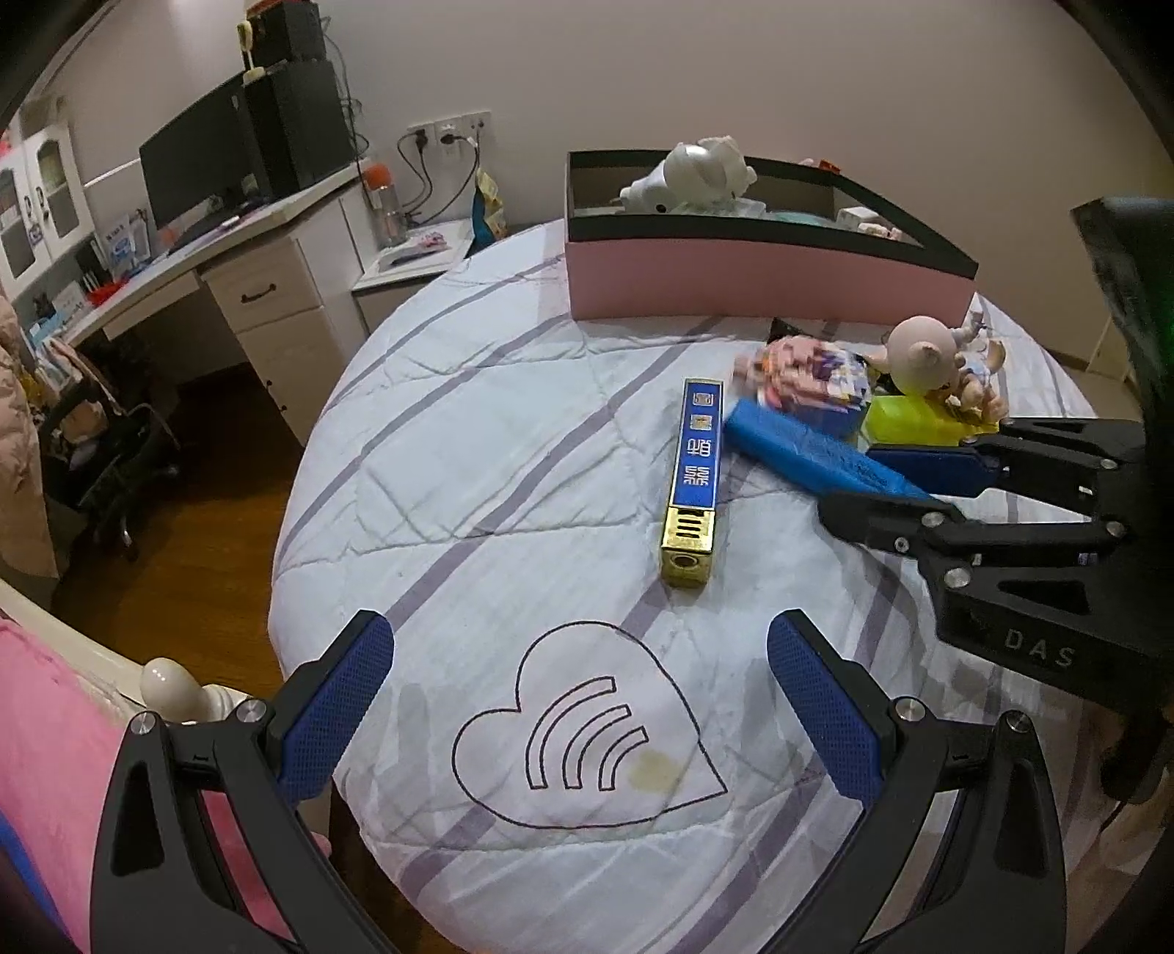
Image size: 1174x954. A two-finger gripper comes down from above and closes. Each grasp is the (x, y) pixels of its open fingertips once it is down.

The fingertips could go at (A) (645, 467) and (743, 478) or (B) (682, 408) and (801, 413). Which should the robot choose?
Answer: A

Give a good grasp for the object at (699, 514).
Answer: [[641, 467], [746, 484]]

